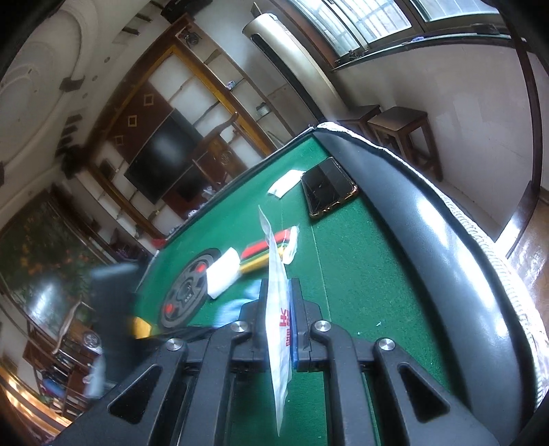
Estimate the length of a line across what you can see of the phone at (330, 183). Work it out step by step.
Physical span ≈ 7.9 cm
Endpoints: (305, 198), (347, 174)
Apparent span = √((347 - 305)² + (198 - 174)²) = 48 px
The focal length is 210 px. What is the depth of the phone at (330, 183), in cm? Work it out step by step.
Depth = focal length × physical span / apparent span = 210 × 7.9 / 48 = 34.6 cm
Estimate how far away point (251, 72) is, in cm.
169.9
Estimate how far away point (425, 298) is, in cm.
12.8
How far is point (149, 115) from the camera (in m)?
1.978
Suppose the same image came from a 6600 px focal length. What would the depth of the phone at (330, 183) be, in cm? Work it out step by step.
Depth = focal length × physical span / apparent span = 6600 × 7.9 / 48 = 1086.2 cm
